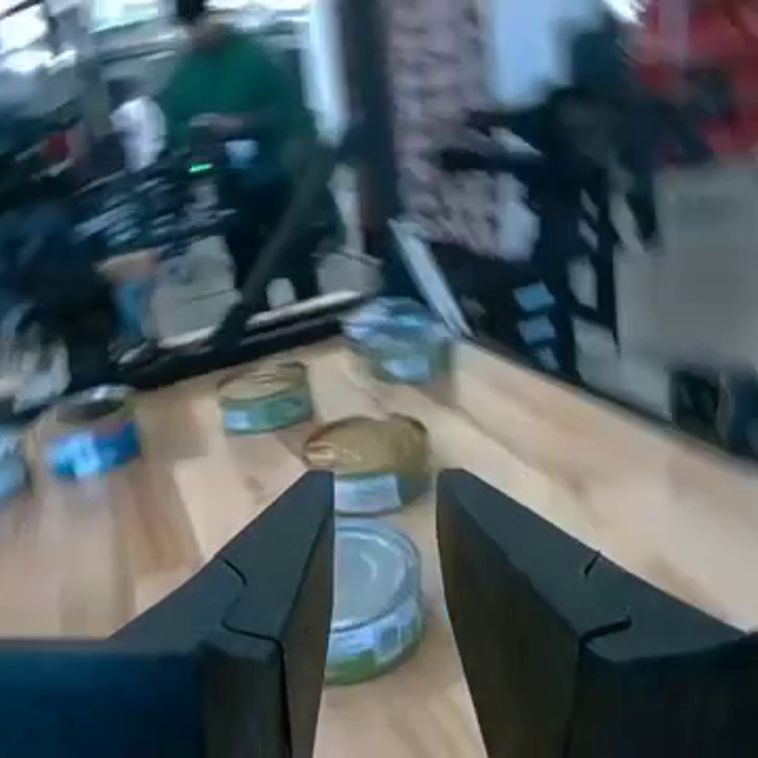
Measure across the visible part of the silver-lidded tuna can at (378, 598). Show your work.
True span ≈ 7.6 cm
Endpoints: (372, 678), (384, 524)
Span in pixels = √((384 - 372)² + (678 - 524)²) = 154 px
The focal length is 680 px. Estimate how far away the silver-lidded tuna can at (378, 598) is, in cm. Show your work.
Distance = focal length × true span / span in pixels = 680 × 7.6 / 154 = 33.6 cm
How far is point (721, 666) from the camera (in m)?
0.041
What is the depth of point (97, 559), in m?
0.438
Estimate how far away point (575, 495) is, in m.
0.408
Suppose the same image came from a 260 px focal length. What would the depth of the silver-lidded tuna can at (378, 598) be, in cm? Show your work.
Distance = focal length × true span / span in pixels = 260 × 7.6 / 154 = 12.8 cm
